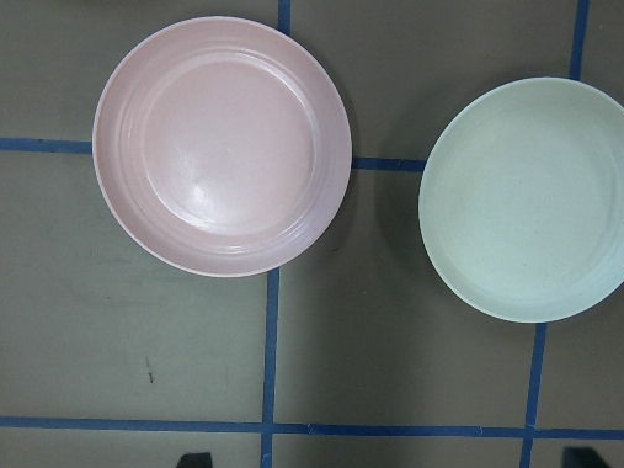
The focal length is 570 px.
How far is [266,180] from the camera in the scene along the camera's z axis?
1.583 feet

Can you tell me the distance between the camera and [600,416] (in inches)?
20.41

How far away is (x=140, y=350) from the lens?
1.658 ft

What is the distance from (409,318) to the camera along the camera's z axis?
503mm

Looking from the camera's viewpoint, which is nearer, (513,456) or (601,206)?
(601,206)

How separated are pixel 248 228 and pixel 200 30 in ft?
0.528

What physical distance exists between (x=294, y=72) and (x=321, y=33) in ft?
0.131

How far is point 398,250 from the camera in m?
0.495

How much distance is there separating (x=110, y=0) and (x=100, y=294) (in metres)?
0.240

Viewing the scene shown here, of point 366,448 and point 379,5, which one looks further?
point 366,448

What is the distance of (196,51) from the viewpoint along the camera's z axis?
462 millimetres

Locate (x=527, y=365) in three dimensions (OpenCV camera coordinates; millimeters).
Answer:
(198, 121, 510)

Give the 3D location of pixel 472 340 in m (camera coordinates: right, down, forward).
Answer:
(0.145, 0.097, 0.506)

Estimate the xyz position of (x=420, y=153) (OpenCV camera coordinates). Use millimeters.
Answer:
(92, -68, 483)

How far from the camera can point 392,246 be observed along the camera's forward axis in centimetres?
49.4

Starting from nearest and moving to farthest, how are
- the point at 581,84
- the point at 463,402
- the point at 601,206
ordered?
the point at 581,84, the point at 601,206, the point at 463,402

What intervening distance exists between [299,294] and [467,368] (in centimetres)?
16.8

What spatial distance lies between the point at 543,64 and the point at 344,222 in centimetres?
21.3

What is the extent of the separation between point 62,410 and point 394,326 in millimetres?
305

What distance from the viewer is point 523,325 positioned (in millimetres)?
505

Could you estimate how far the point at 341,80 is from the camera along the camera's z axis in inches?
18.68

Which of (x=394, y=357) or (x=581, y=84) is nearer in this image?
(x=581, y=84)

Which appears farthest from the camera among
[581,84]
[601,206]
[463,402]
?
[463,402]
